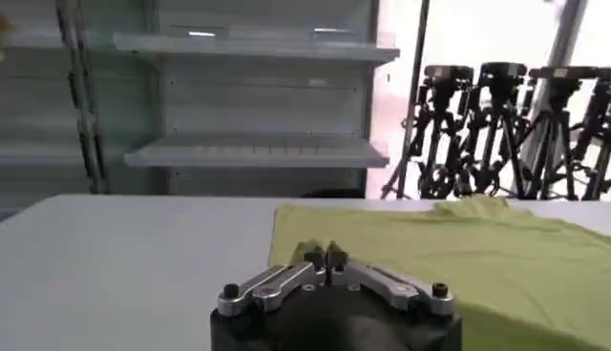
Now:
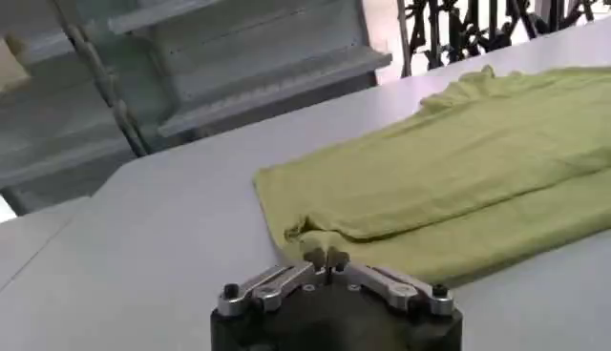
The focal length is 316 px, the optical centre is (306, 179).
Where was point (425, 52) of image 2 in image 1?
[418, 163]
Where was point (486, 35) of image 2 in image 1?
[478, 166]
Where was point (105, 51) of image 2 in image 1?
[95, 59]
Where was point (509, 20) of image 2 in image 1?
[500, 159]
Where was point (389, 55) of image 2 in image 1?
[386, 158]
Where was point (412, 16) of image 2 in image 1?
[416, 127]
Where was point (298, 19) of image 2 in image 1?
[308, 94]
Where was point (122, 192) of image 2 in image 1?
[22, 239]
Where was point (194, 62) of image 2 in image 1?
[191, 99]
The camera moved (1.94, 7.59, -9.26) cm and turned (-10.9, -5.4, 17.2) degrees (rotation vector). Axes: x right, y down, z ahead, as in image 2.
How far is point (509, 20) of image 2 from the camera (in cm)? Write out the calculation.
In image 1: (500, 159)
Lens distortion: small
Without the rotation = (500, 159) rotated by (10.9, 5.4, -17.2) degrees = (528, 25)
Disparity in x = 528 − 509 = 19 px
Pixels from centre = 528 − 306 = 222 px
Depth = (focal length × move right − pixels from centre × move ahead) ÷ disparity = (316 × 1.94 − 222 × (-9.26)) ÷ 19 = (613.04 − (-2055.72)) ÷ 19 = 2668.76 ÷ 19 = 140.5 cm
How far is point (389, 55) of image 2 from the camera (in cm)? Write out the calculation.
In image 1: (386, 158)
Lens distortion: small
Without the rotation = (386, 158) rotated by (10.9, 5.4, -17.2) degrees = (402, 66)
Disparity in x = 402 − 389 = 13 px
Pixels from centre = 402 − 306 = 96 px
Depth = (focal length × move right − pixels from centre × move ahead) ÷ disparity = (316 × 1.94 − 96 × (-9.26)) ÷ 13 = (613.04 − (-888.96)) ÷ 13 = 1502 ÷ 13 = 115.5 cm
